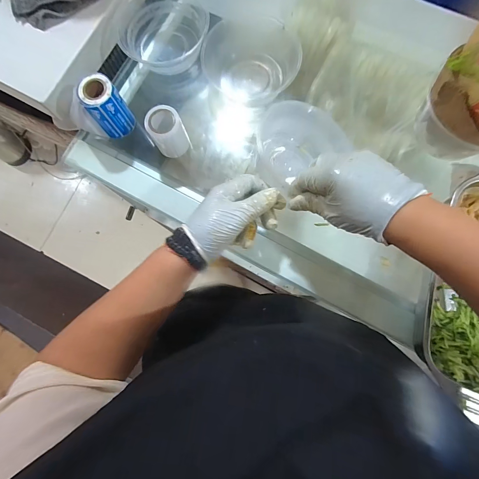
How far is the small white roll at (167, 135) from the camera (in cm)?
41.6
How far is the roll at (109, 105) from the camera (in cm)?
41.4
